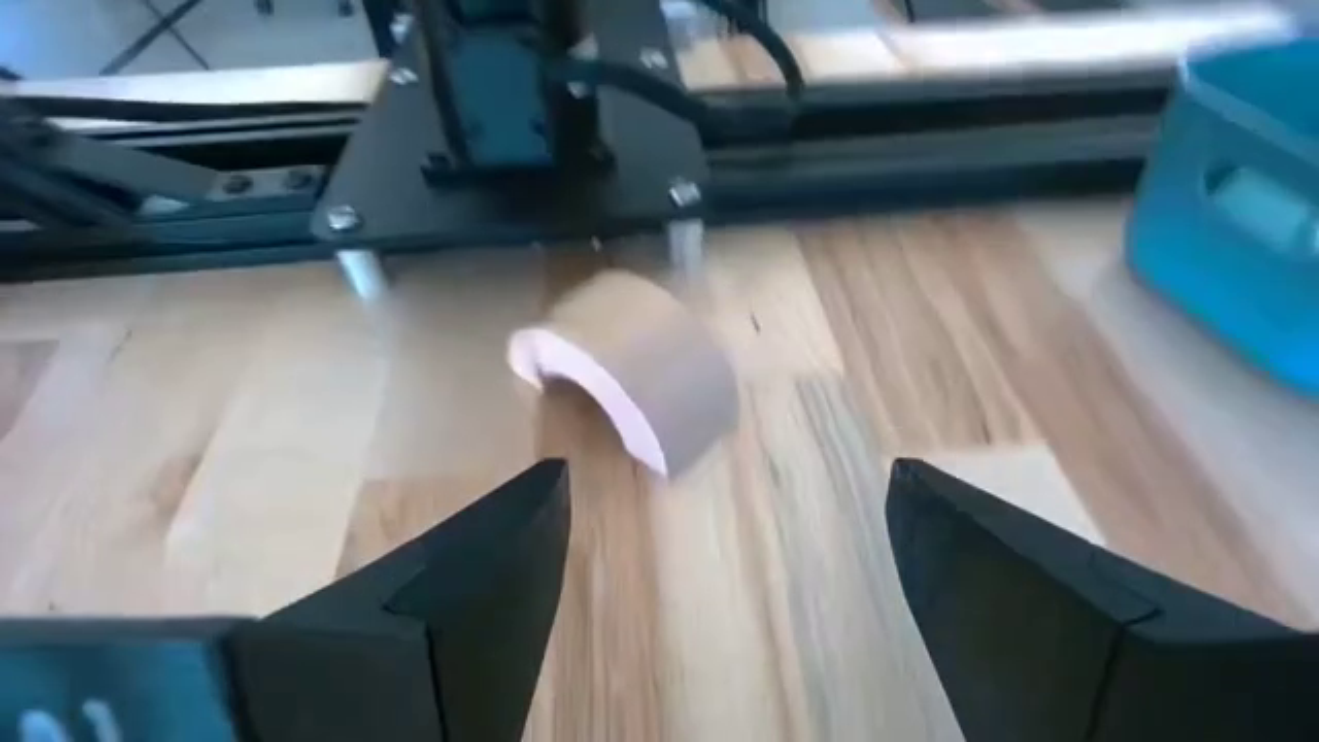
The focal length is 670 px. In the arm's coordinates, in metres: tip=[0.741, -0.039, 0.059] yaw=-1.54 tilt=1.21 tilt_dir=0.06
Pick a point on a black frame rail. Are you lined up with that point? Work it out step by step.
Black frame rail: at (928, 174)
Spot straight below the gripper: (728, 621)
Error right in the picture: about 0.083 m
Error up in the picture: about 0.161 m
Picture right, in the arm's axes = (cos(yaw), sin(yaw)) = (cos(-1.54), sin(-1.54)) = (0.031, -1.000)
Picture up, in the arm's axes = (-sin(yaw), cos(yaw)) = (1.000, 0.031)
Move = error right * picture right + error up * picture up = 0.083 * (0.031, -1.000) + 0.161 * (1.000, 0.031) = (0.164, -0.078) m
Target = tip + move = (0.741, -0.039) + (0.164, -0.078) = (0.905, -0.117) m
Distance to move = sqrt(0.164^2 + (-0.078)^2) = 0.182 m
Lined up (within 0.02 m)? 0.182 >= 0.02, so no
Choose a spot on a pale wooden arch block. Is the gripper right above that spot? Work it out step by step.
Pale wooden arch block: at (629, 372)
Spot straight below the gripper: (728, 621)
Error right in the picture: about -0.021 m
Error up in the picture: about 0.058 m
Picture right, in the arm's axes = (cos(yaw), sin(yaw)) = (cos(-1.54), sin(-1.54)) = (0.031, -1.000)
Picture up, in the arm's axes = (-sin(yaw), cos(yaw)) = (1.000, 0.031)
Move = error right * picture right + error up * picture up = -0.021 * (0.031, -1.000) + 0.058 * (1.000, 0.031) = (0.057, 0.023) m
Target = tip + move = (0.741, -0.039) + (0.057, 0.023) = (0.798, -0.016) m
Distance to move = sqrt(0.057^2 + 0.023^2) = 0.061 m
Lined up (within 0.02 m)? 0.061 >= 0.02, so no
